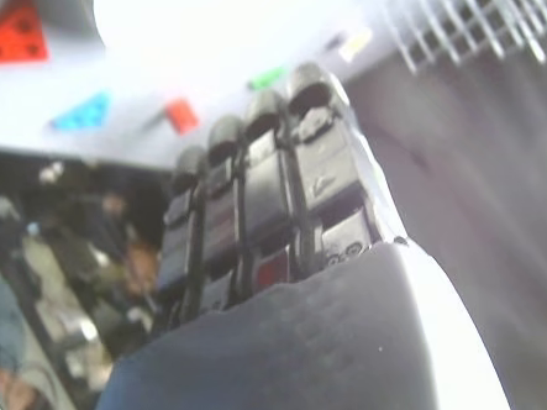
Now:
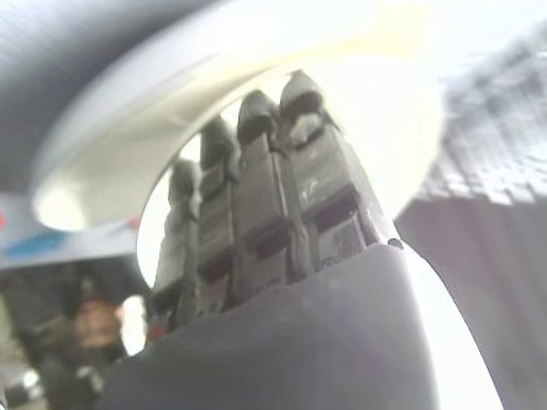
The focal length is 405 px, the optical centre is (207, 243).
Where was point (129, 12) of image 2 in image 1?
out of view
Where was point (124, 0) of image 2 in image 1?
out of view
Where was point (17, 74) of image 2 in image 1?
out of view
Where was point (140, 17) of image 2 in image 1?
out of view
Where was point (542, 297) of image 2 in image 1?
out of view
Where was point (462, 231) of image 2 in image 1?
[510, 129]
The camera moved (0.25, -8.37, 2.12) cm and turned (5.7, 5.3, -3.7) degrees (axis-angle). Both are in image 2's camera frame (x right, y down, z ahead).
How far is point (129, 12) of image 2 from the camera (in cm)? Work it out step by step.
Match in image 1: out of view, so can't triangulate
Estimated depth ≈ 11.8 cm
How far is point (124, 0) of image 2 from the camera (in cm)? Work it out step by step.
Match in image 1: out of view, so can't triangulate
Estimated depth ≈ 11.2 cm
